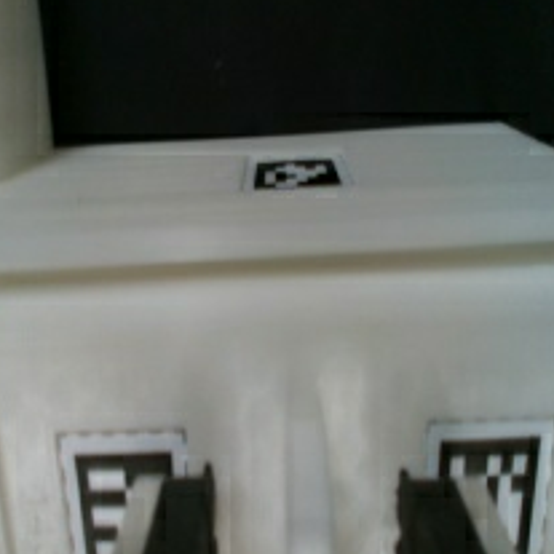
depth of the point at (x=517, y=97) Answer: Close to 128 mm.
Estimate the distance that separates the point at (x=517, y=97) and the point at (x=440, y=124). Answer: Approximately 23 mm.
How big is the depth gap between the point at (x=314, y=100) and the point at (x=533, y=378)? Answer: By about 46 mm.
Which has the larger distance to the camera, the point at (x=440, y=124) or the point at (x=341, y=531)? Answer: The point at (x=440, y=124), by depth.
What depth would a depth sensor at the camera report for the point at (x=76, y=517)? Answer: Maybe 84 mm.
what depth is the point at (x=97, y=408) at Answer: Approximately 84 mm.
Between the point at (x=341, y=531) and the point at (x=97, y=408), how far is it? Answer: That's roughly 51 mm.
